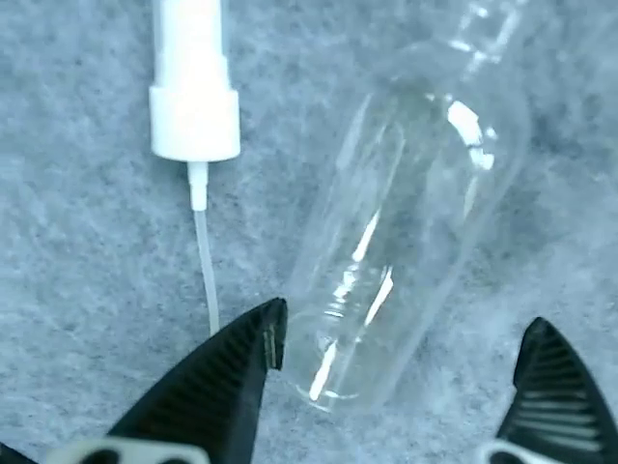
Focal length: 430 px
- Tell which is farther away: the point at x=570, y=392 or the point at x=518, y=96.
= point at x=518, y=96
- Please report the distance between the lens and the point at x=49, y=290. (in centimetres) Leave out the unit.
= 14.5
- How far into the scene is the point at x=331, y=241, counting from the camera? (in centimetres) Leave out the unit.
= 13.2
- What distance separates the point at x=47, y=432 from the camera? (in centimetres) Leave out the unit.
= 18.0
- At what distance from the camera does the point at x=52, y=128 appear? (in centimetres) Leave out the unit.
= 11.9
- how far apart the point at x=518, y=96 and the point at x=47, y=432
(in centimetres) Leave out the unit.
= 21.3
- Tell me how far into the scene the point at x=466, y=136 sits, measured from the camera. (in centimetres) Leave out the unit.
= 11.6
